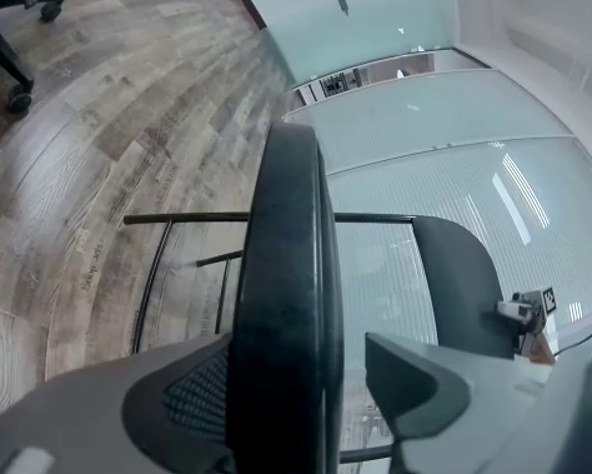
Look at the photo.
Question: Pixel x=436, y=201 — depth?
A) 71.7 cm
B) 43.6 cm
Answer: A

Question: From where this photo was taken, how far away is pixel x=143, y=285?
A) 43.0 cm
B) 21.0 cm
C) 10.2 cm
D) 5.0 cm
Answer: A

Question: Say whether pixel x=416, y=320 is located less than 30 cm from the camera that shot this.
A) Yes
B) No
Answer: B

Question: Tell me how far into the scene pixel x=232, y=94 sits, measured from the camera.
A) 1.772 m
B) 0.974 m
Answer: B

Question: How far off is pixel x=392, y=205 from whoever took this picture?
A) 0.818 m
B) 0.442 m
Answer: A

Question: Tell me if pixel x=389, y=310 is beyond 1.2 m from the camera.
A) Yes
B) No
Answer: B

